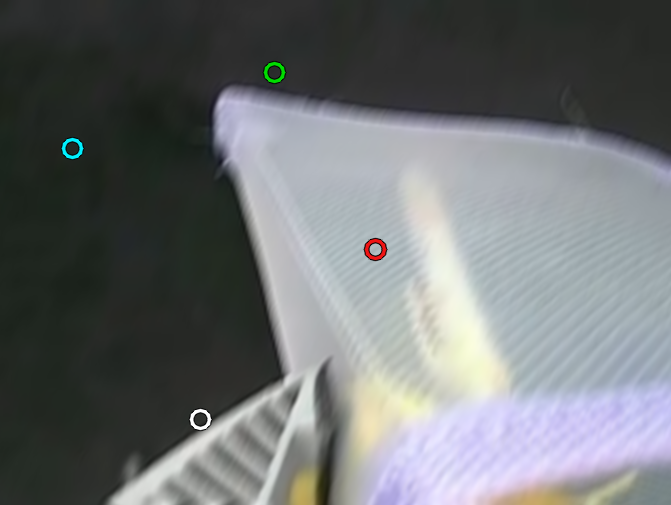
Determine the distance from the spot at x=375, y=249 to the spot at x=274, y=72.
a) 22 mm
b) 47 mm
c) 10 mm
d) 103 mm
d
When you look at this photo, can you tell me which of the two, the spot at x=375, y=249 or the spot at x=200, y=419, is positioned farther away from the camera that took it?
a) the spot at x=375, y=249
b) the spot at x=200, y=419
b
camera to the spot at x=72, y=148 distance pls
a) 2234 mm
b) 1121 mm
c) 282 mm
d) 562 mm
c
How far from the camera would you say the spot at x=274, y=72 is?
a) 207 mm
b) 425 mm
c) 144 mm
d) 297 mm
d
